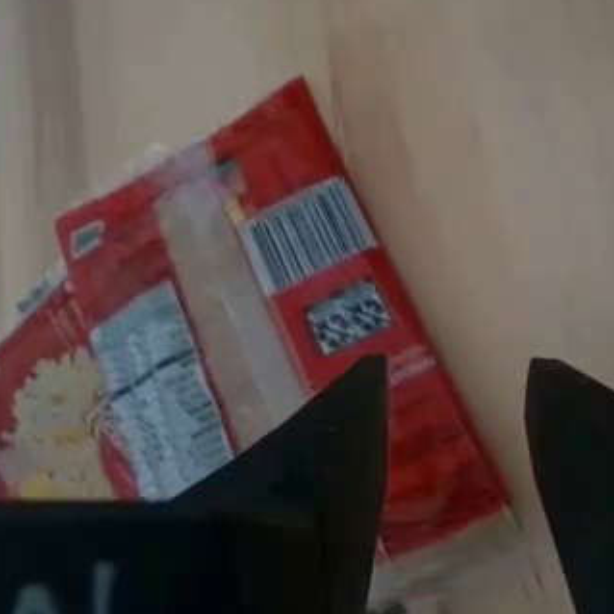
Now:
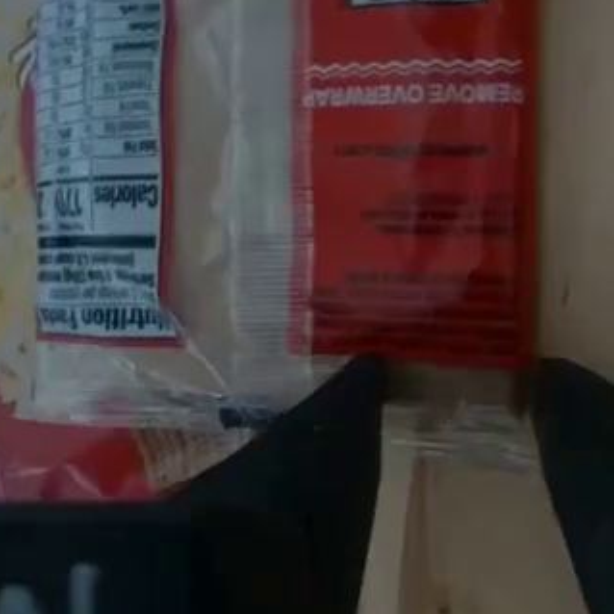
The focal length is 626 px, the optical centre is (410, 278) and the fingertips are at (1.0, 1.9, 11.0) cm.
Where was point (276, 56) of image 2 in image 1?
[290, 395]
